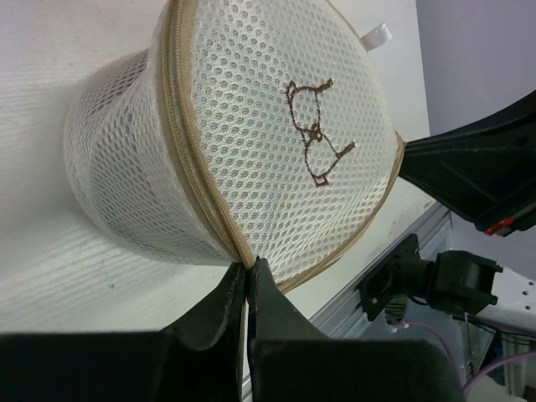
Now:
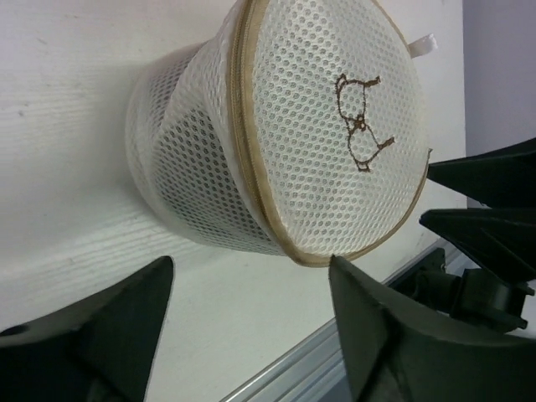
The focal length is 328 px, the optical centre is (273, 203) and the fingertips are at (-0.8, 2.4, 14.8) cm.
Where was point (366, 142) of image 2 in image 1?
[323, 153]
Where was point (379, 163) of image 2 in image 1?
[339, 173]
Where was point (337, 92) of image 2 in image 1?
[288, 102]
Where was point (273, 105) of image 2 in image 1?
[219, 125]
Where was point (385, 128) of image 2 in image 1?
[344, 134]
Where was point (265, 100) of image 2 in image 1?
[207, 121]
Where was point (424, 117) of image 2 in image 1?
[384, 114]
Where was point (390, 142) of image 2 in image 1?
[350, 148]
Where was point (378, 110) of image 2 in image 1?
[335, 115]
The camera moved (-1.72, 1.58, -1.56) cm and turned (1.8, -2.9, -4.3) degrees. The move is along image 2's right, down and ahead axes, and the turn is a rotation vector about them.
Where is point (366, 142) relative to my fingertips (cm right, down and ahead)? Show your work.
Match in image 1: (323, 153)
Lens distortion: small
With the camera's turn undone = (323, 153) rotated by (-1.8, 2.9, 4.3) degrees = (343, 168)
Shift in y = 168 - 142 = 26 px
Pixels from centre = 168 - 203 = -35 px
Depth = (focal length × move down - pixels from centre × move ahead) / shift = (328 × 1.58 - (-35) × (-1.56)) / 26 = (518.24 - 54.6) / 26 = 463.64 / 26 = 17.8 cm
Right of the camera = (x - centre x) × depth / focal length = (366 - 273) × 17.8 / 328 = 5.0 cm
Down from the camera = (y - centre y) × depth / focal length = (142 - 203) × 17.8 / 328 = -3.3 cm
Offset = (right, down, depth) - fingertips = (5.0, -3.3, 17.8) - (-0.8, 2.4, 14.8) = (5.8, -5.7, 3.0) cm
Would closing now pinch that exact spot? no
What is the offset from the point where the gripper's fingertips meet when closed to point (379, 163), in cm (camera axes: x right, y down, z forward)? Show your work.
Match in image 1: (339, 173)
Lens distortion: small
With the camera's turn undone = (339, 173) rotated by (-1.8, 2.9, 4.3) degrees = (358, 189)
Shift in y = 189 - 163 = 26 px
Pixels from centre = 189 - 203 = -14 px
Depth = (focal length × move down - pixels from centre × move ahead) / shift = (328 × 1.58 - (-14) × (-1.56)) / 26 = (518.24 - 21.84) / 26 = 496.4 / 26 = 19.1 cm
Right of the camera = (x - centre x) × depth / focal length = (379 - 273) × 19.1 / 328 = 6.2 cm
Down from the camera = (y - centre y) × depth / focal length = (163 - 203) × 19.1 / 328 = -2.3 cm
Offset = (right, down, depth) - fingertips = (6.2, -2.3, 19.1) - (-0.8, 2.4, 14.8) = (7.0, -4.7, 4.3) cm
Would closing now pinch that exact spot? no
